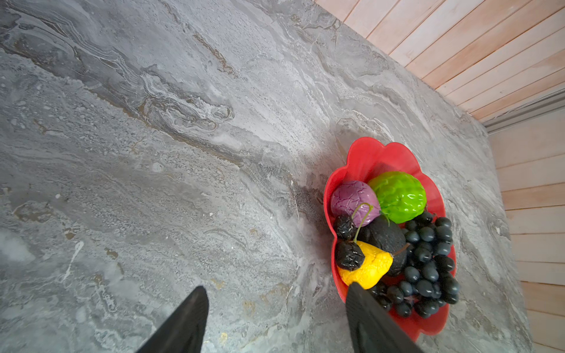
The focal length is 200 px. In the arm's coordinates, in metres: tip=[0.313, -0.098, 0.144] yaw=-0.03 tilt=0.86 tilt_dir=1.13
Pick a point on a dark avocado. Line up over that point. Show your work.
Dark avocado: pixel (381, 233)
Spot straight below the gripper: (221, 270)
Error right in the image ≈ 0.185 m
Error up in the image ≈ 0.037 m
Image right, in the arm's axes = (cos(yaw), sin(yaw)) = (cos(-0.03), sin(-0.03)) = (1.000, -0.030)
Image up, in the arm's axes = (-sin(yaw), cos(yaw)) = (0.030, 1.000)
Move = error right * image right + error up * image up = 0.185 * (1.000, -0.030) + 0.037 * (0.030, 1.000) = (0.186, 0.031) m
New position = tip + move = (0.313, -0.098) + (0.186, 0.031) = (0.499, -0.067) m
Length of the move = sqrt(0.186^2 + 0.031^2) = 0.189 m
Lined up before moving (within 0.02 m)? 0.189 >= 0.02, so no
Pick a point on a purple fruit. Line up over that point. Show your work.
Purple fruit: pixel (354, 193)
Spot straight below the gripper: (221, 270)
Error right in the image ≈ 0.141 m
Error up in the image ≈ 0.080 m
Image right, in the arm's axes = (cos(yaw), sin(yaw)) = (cos(-0.03), sin(-0.03)) = (1.000, -0.030)
Image up, in the arm's axes = (-sin(yaw), cos(yaw)) = (0.030, 1.000)
Move = error right * image right + error up * image up = 0.141 * (1.000, -0.030) + 0.080 * (0.030, 1.000) = (0.143, 0.076) m
New position = tip + move = (0.313, -0.098) + (0.143, 0.076) = (0.456, -0.022) m
Length of the move = sqrt(0.143^2 + 0.076^2) = 0.162 m
Lined up before moving (within 0.02 m)? 0.162 >= 0.02, so no
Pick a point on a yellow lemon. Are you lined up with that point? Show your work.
Yellow lemon: pixel (377, 262)
Spot straight below the gripper: (221, 270)
Error right in the image ≈ 0.160 m
Error up in the image ≈ 0.006 m
Image right, in the arm's axes = (cos(yaw), sin(yaw)) = (cos(-0.03), sin(-0.03)) = (1.000, -0.030)
Image up, in the arm's axes = (-sin(yaw), cos(yaw)) = (0.030, 1.000)
Move = error right * image right + error up * image up = 0.160 * (1.000, -0.030) + 0.006 * (0.030, 1.000) = (0.160, 0.001) m
New position = tip + move = (0.313, -0.098) + (0.160, 0.001) = (0.473, -0.097) m
Length of the move = sqrt(0.160^2 + 0.001^2) = 0.160 m
Lined up (within 0.02 m)? 0.160 >= 0.02, so no
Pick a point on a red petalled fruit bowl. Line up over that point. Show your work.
Red petalled fruit bowl: pixel (373, 158)
Spot straight below the gripper: (221, 270)
Error right in the image ≈ 0.211 m
Error up in the image ≈ 0.142 m
Image right, in the arm's axes = (cos(yaw), sin(yaw)) = (cos(-0.03), sin(-0.03)) = (1.000, -0.030)
Image up, in the arm's axes = (-sin(yaw), cos(yaw)) = (0.030, 1.000)
Move = error right * image right + error up * image up = 0.211 * (1.000, -0.030) + 0.142 * (0.030, 1.000) = (0.215, 0.136) m
New position = tip + move = (0.313, -0.098) + (0.215, 0.136) = (0.528, 0.038) m
Length of the move = sqrt(0.215^2 + 0.136^2) = 0.254 m
Lined up before moving (within 0.02 m)? 0.254 >= 0.02, so no
